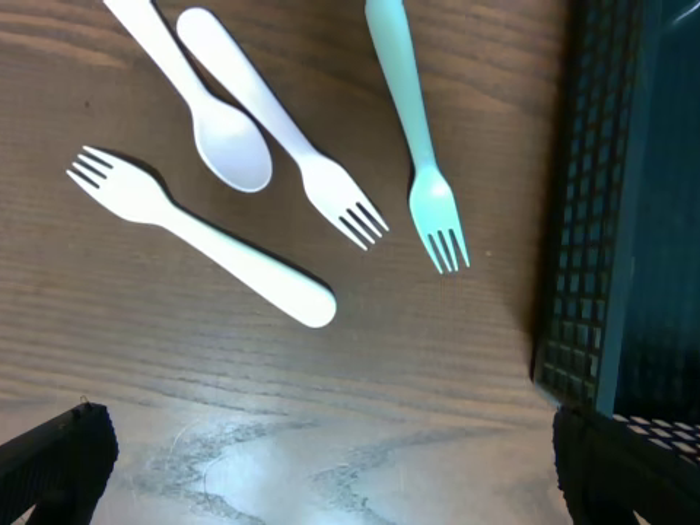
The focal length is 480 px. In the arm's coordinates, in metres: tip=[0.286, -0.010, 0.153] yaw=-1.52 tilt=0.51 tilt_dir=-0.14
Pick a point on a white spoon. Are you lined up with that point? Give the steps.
White spoon: pixel (229, 139)
Spot straight below the gripper: (293, 338)
Gap right in the picture ≈ -0.036 m
Gap up in the picture ≈ 0.107 m
Picture right, in the arm's axes = (cos(yaw), sin(yaw)) = (cos(-1.52), sin(-1.52)) = (0.051, -0.999)
Picture up, in the arm's axes = (-sin(yaw), cos(yaw)) = (0.999, 0.051)
Move = gap right × picture right + gap up × picture up = -0.036 × (0.051, -0.999) + 0.107 × (0.999, 0.051) = (0.105, 0.041) m
Goal = tip + move = (0.286, -0.010) + (0.105, 0.041) = (0.391, 0.031) m
Length of the move = √(0.105² + 0.041²) = 0.113 m
Lined up (within 0.02 m)? 0.113 ≥ 0.02, so no
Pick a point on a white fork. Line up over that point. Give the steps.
White fork: pixel (115, 183)
Spot straight below the gripper: (293, 338)
Gap right in the picture ≈ -0.095 m
Gap up in the picture ≈ 0.082 m
Picture right, in the arm's axes = (cos(yaw), sin(yaw)) = (cos(-1.52), sin(-1.52)) = (0.051, -0.999)
Picture up, in the arm's axes = (-sin(yaw), cos(yaw)) = (0.999, 0.051)
Move = gap right × picture right + gap up × picture up = -0.095 × (0.051, -0.999) + 0.082 × (0.999, 0.051) = (0.077, 0.099) m
Goal = tip + move = (0.286, -0.010) + (0.077, 0.099) = (0.363, 0.089) m
Length of the move = √(0.077² + 0.099²) = 0.125 m
Lined up before the move (within 0.02 m)? 0.125 ≥ 0.02, so no
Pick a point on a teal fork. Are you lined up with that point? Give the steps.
Teal fork: pixel (433, 209)
Spot straight below the gripper: (293, 338)
Gap right in the picture ≈ 0.077 m
Gap up in the picture ≈ 0.072 m
Picture right, in the arm's axes = (cos(yaw), sin(yaw)) = (cos(-1.52), sin(-1.52)) = (0.051, -0.999)
Picture up, in the arm's axes = (-sin(yaw), cos(yaw)) = (0.999, 0.051)
Move = gap right × picture right + gap up × picture up = 0.077 × (0.051, -0.999) + 0.072 × (0.999, 0.051) = (0.076, -0.073) m
Goal = tip + move = (0.286, -0.010) + (0.076, -0.073) = (0.362, -0.083) m
Length of the move = √(0.076² + (-0.073)²) = 0.105 m
Lined up (within 0.02 m)? 0.105 ≥ 0.02, so no
